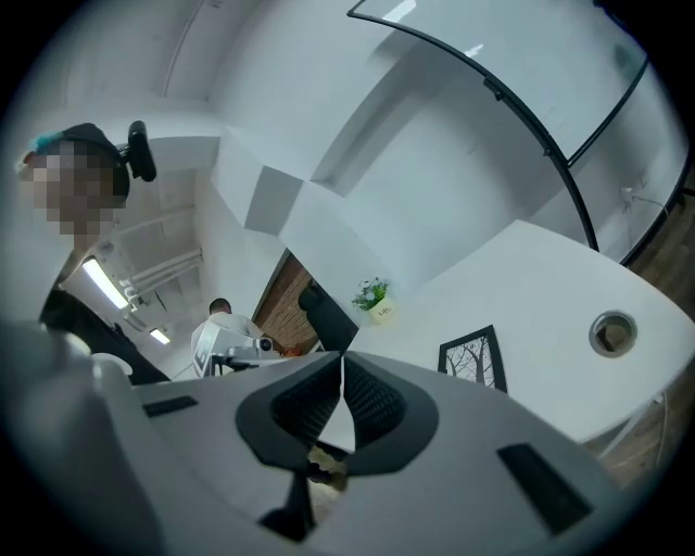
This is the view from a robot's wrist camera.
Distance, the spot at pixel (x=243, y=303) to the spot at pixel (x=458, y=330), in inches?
~88.5 inches
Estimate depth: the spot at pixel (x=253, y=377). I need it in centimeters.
~6.1 centimeters
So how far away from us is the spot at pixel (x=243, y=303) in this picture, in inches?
~74.8 inches
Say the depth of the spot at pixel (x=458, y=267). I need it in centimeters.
~52.9 centimeters
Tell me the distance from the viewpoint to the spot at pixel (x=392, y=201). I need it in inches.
~29.3 inches
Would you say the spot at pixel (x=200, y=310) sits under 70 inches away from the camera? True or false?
false
